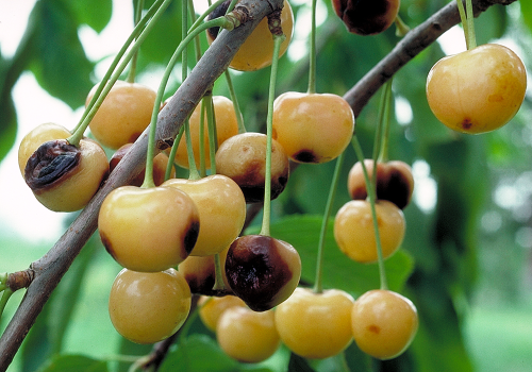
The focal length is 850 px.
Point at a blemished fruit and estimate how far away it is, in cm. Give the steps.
Pixel: (148, 226)
Edge pixels: (98, 223), (198, 231)
Size in the image = √((198 − 98)² + (231 − 223)²) = 100 px
Actual size ≈ 2.0 cm
Distance from the camera = focal length × actual size / size in the image = 850 × 2.0 / 100 = 17.0 cm
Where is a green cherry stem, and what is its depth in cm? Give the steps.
Pixel: (270, 136)
Edge pixels: (264, 234), (268, 19)
Size in the image = √((268 − 264)² + (234 − 19)²) = 215 px
Actual size ≈ 5.2 cm
Distance from the camera = focal length × actual size / size in the image = 850 × 5.2 / 215 = 20.6 cm
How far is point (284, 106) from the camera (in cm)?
22.3
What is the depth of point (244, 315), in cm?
28.6
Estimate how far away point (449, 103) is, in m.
0.197
